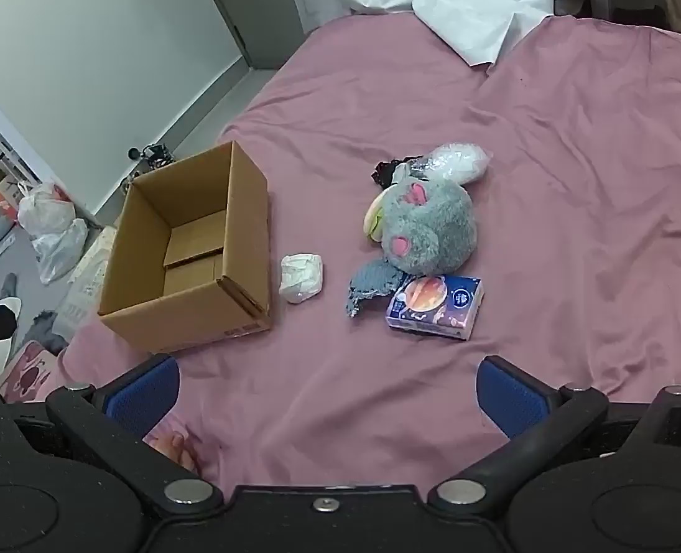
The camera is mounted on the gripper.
Could you estimate how far pixel (400, 82) is from the camera (millimeters)? Reply in plain English.
That's 618 millimetres.
camera to pixel (518, 205) distance pls
Measure in millimeters. Reply in plain English.
Approximately 427 millimetres.
Estimate the real-world distance between pixel (583, 261) and pixel (214, 384). Measure in millimeters. Reply in plain English.
Straight line: 362 millimetres.
the depth at pixel (583, 261) (millimeters)? Reply in plain English.
Its depth is about 346 millimetres.
Which is closest to the camera between pixel (214, 384) and pixel (408, 323)? Reply in plain English.
Pixel (408, 323), it seems.
Estimate depth: pixel (523, 334). Measure in millimeters. Reply in plain English.
It's about 356 millimetres away.
